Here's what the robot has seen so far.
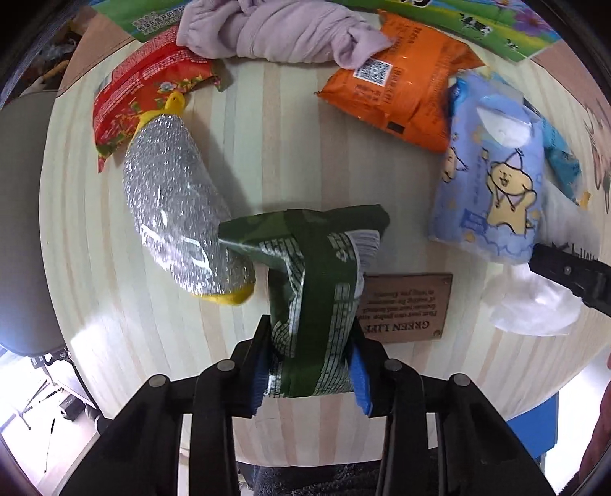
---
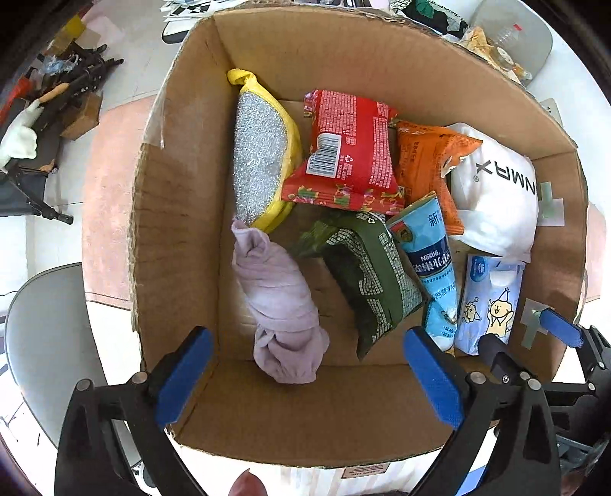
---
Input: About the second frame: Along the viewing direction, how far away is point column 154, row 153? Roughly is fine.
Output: about 8 cm
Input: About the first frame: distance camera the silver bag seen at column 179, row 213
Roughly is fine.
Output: about 10 cm
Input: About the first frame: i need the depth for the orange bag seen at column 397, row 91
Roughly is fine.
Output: about 9 cm
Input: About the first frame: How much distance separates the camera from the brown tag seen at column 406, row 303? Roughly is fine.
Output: about 14 cm
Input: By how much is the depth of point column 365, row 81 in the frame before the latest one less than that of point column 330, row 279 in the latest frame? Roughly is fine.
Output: 10 cm
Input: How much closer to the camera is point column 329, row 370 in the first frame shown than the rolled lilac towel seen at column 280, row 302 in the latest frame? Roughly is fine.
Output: 5 cm
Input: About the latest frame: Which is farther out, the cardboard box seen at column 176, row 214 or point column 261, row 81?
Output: point column 261, row 81
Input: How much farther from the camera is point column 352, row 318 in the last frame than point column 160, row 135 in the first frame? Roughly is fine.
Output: 10 cm
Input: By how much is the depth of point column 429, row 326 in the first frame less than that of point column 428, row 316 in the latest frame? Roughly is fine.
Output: 4 cm
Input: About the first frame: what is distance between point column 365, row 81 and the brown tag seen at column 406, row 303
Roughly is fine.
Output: about 13 cm
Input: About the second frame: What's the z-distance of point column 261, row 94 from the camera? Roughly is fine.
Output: about 14 cm
